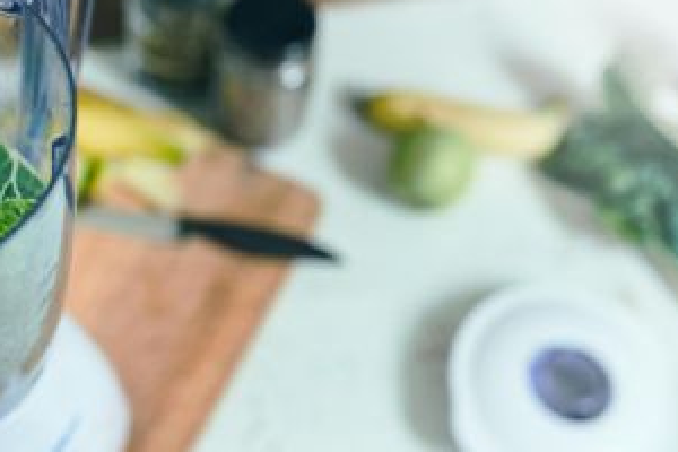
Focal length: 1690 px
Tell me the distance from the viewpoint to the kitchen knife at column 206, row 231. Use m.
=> 1.005 metres, roughly.
